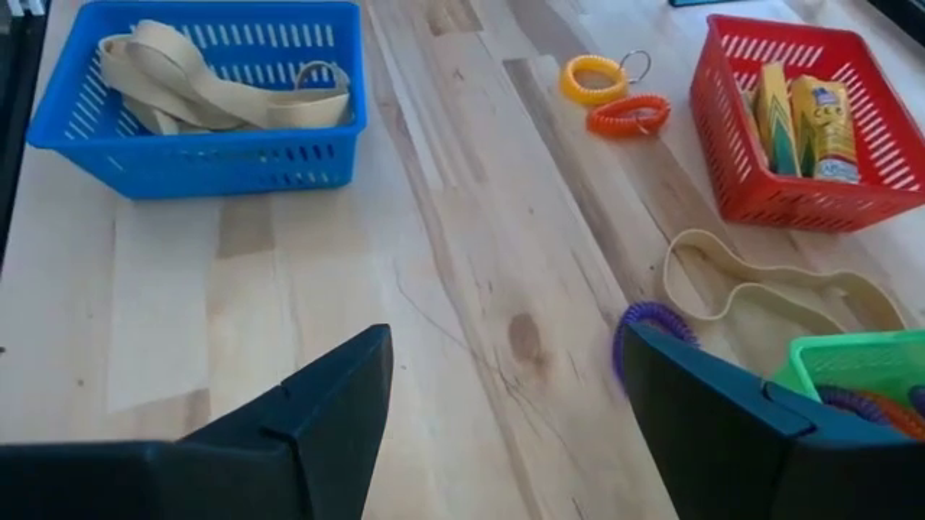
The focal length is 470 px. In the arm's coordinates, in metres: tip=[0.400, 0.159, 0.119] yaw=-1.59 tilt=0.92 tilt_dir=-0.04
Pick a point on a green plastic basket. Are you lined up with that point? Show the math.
Green plastic basket: at (853, 373)
Spot straight below the gripper: (486, 445)
Offset right in the picture ≈ 0.180 m
Offset up in the picture ≈ 0.032 m
Picture right, in the arm's axes = (cos(yaw), sin(yaw)) = (cos(-1.59), sin(-1.59)) = (-0.019, -1.000)
Picture up, in the arm's axes = (-sin(yaw), cos(yaw)) = (1.000, -0.019)
Move = offset right × picture right + offset up × picture up = 0.180 × (-0.019, -1.000) + 0.032 × (1.000, -0.019) = (0.029, -0.181) m
Target = tip + move = (0.400, 0.159) + (0.029, -0.181) = (0.429, -0.022) m
Distance to move = √(0.029² + (-0.181)²) = 0.183 m
Lined up (within 0.02 m)? 0.183 ≥ 0.02, so no
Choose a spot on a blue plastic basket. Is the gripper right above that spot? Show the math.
Blue plastic basket: at (231, 166)
Spot straight below the gripper: (486, 445)
Offset right in the picture ≈ -0.137 m
Offset up in the picture ≈ 0.129 m
Picture right, in the arm's axes = (cos(yaw), sin(yaw)) = (cos(-1.59), sin(-1.59)) = (-0.019, -1.000)
Picture up, in the arm's axes = (-sin(yaw), cos(yaw)) = (1.000, -0.019)
Move = offset right × picture right + offset up × picture up = -0.137 × (-0.019, -1.000) + 0.129 × (1.000, -0.019) = (0.132, 0.135) m
Target = tip + move = (0.400, 0.159) + (0.132, 0.135) = (0.532, 0.294) m
Distance to move = √(0.132² + 0.135²) = 0.189 m
Lined up (within 0.02 m)? 0.189 ≥ 0.02, so no
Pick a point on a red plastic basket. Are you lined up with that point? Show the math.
Red plastic basket: at (810, 123)
Spot straight below the gripper: (486, 445)
Offset right in the picture ≈ 0.208 m
Offset up in the picture ≈ 0.191 m
Picture right, in the arm's axes = (cos(yaw), sin(yaw)) = (cos(-1.59), sin(-1.59)) = (-0.019, -1.000)
Picture up, in the arm's axes = (-sin(yaw), cos(yaw)) = (1.000, -0.019)
Move = offset right × picture right + offset up × picture up = 0.208 × (-0.019, -1.000) + 0.191 × (1.000, -0.019) = (0.187, -0.212) m
Target = tip + move = (0.400, 0.159) + (0.187, -0.212) = (0.587, -0.053) m
Distance to move = √(0.187² + (-0.212)²) = 0.283 m
Lined up (within 0.02 m)? 0.283 ≥ 0.02, so no
